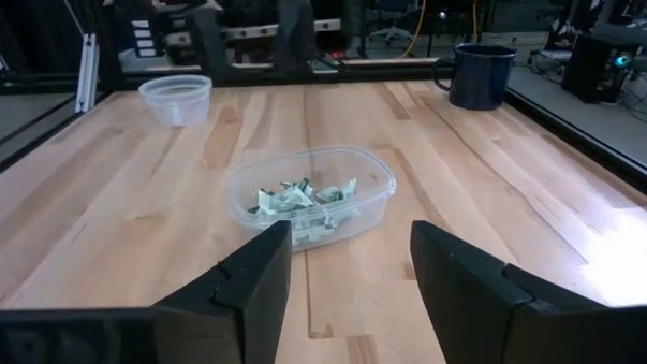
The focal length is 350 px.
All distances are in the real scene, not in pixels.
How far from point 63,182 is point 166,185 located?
12.1 centimetres

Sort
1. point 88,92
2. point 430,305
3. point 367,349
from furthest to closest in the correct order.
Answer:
point 88,92 > point 367,349 > point 430,305

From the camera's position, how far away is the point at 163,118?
52.9 centimetres

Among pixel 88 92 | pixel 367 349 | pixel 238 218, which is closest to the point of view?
pixel 367 349

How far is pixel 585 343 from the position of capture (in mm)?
46

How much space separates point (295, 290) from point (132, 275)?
13.4 cm

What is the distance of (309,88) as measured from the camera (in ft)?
2.207

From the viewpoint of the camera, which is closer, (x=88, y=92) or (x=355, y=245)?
(x=355, y=245)

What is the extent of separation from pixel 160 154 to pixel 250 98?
22.5 cm

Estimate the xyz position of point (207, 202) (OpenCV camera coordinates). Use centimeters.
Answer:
(-12.1, 2.1, 36.4)

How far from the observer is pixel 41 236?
1.052ft

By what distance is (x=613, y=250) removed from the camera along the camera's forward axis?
0.294 metres

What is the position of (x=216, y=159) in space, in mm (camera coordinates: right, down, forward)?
(-137, -29, 444)

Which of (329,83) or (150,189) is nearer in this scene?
(150,189)

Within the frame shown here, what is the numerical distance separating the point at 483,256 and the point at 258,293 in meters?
0.051

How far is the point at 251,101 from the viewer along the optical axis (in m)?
0.621

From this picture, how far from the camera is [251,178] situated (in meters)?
0.345

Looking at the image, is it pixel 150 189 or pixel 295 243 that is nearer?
pixel 295 243

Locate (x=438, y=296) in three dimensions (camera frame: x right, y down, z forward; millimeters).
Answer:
(29, 29, 88)

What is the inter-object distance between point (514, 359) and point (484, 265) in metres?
0.020

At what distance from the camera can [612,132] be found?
2225 mm

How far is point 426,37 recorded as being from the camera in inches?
138.61

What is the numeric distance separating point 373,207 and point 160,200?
225mm
